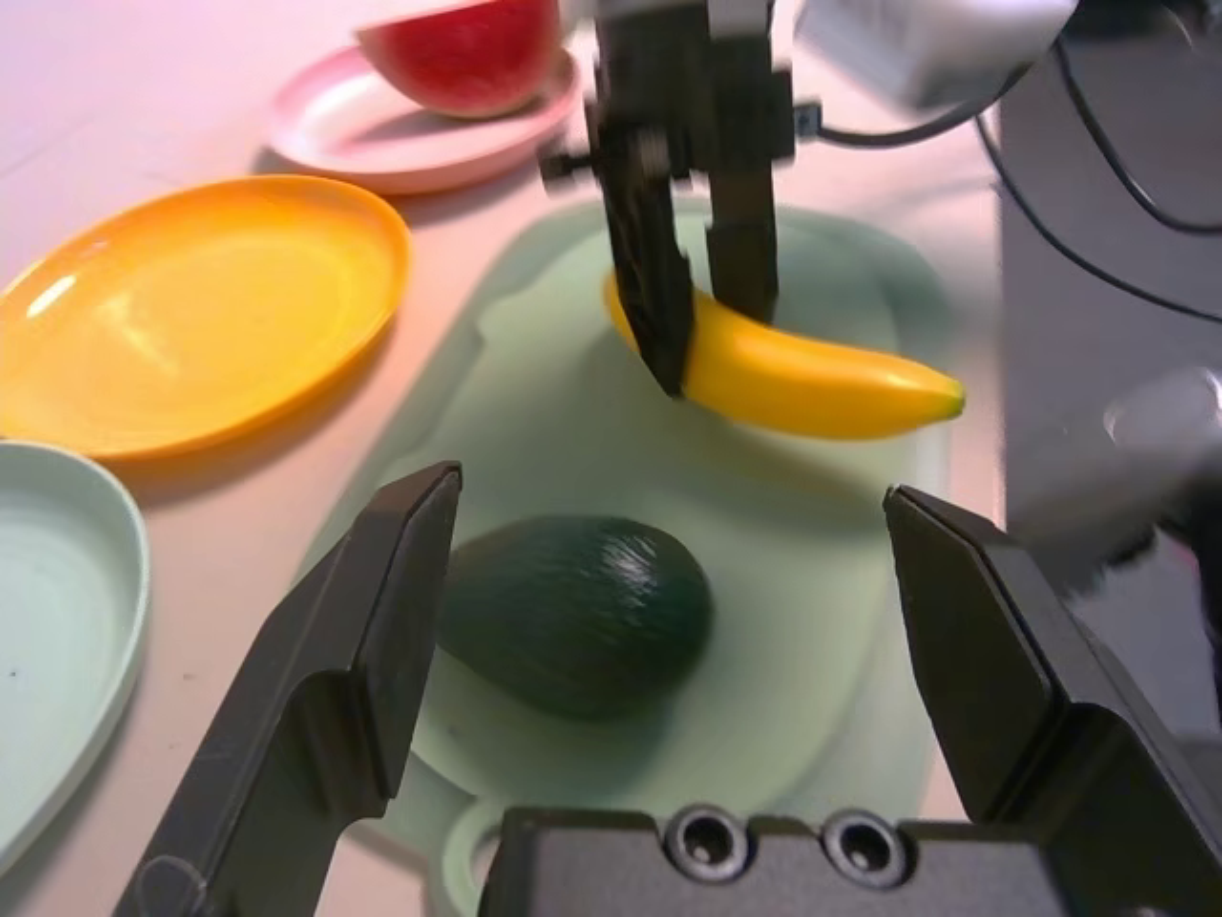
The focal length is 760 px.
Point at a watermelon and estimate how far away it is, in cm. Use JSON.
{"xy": [478, 58], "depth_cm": 42.1}
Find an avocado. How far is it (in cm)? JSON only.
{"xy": [579, 612], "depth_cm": 18.5}
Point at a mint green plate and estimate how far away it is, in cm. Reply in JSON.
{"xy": [799, 721], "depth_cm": 22.2}
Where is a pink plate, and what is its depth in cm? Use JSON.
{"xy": [340, 125], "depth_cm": 47.3}
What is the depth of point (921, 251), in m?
0.36
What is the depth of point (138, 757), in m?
0.23
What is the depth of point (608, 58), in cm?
22.5
